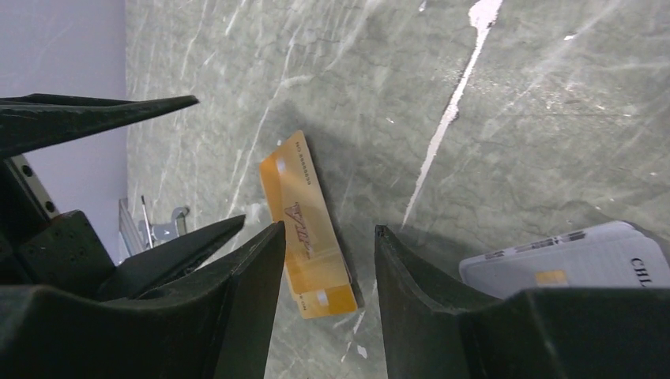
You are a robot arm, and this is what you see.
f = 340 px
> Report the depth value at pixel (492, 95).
11.4cm
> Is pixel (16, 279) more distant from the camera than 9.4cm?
yep
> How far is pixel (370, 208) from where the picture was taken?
16.1cm
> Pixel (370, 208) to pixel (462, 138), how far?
5.5cm
